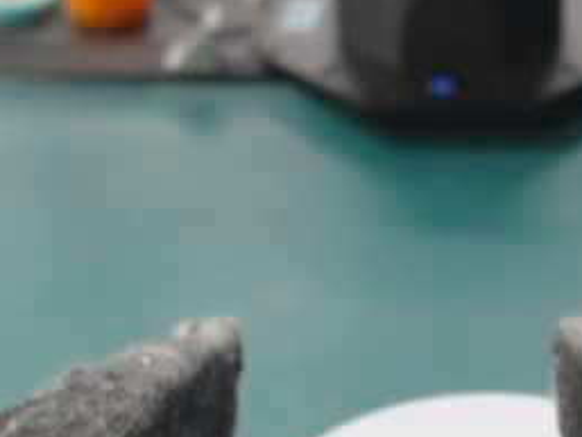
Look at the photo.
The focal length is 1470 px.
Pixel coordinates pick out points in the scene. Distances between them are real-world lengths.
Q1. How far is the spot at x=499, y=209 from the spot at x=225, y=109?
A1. 0.185 m

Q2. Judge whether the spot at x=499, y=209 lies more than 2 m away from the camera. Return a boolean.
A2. false

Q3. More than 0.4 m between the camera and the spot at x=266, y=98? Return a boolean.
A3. true

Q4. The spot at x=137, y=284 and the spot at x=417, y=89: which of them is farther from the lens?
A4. the spot at x=417, y=89

